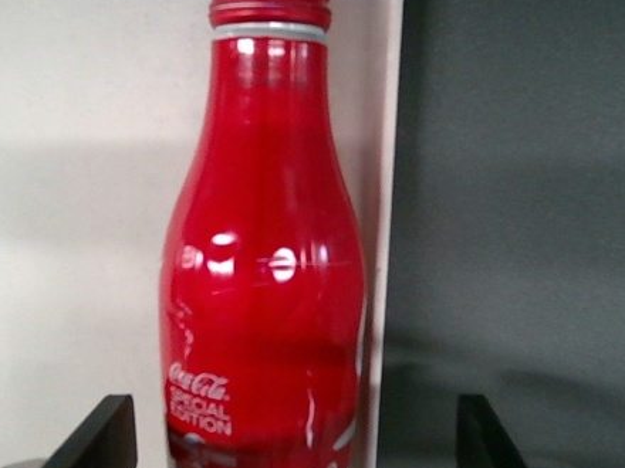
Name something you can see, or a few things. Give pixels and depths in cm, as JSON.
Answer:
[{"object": "bottle", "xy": [267, 258], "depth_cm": 12.6}, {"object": "tray", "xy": [20, 90], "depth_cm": 18.5}]

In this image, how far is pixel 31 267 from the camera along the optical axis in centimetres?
19.6

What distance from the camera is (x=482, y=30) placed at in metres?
0.159

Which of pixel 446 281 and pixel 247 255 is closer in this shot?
pixel 247 255

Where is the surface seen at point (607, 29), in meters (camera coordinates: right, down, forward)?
(0.085, -0.060, 0.154)

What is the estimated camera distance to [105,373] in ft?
0.649

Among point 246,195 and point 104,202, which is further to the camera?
point 104,202

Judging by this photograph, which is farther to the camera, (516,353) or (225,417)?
(516,353)

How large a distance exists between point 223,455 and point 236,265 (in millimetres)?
47

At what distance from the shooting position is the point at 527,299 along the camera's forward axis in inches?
6.71

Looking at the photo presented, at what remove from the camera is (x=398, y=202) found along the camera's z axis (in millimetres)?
172

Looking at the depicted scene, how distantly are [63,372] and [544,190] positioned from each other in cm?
17.7

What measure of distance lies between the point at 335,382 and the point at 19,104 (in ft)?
0.466

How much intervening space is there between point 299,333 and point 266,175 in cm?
3.8

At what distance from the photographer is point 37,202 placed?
191 mm

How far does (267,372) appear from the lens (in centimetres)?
12.9

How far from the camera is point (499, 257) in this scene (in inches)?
6.67

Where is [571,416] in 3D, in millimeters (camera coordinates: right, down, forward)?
(83, 59, 175)
